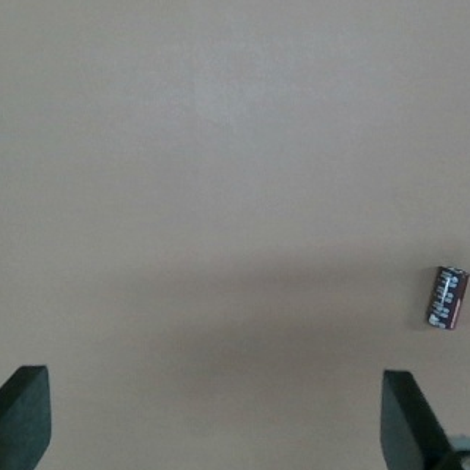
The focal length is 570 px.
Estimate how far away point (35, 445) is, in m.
0.14
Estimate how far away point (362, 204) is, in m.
0.61
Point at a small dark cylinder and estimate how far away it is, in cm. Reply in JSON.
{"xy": [448, 297], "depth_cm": 58.4}
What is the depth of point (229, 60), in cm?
60.0
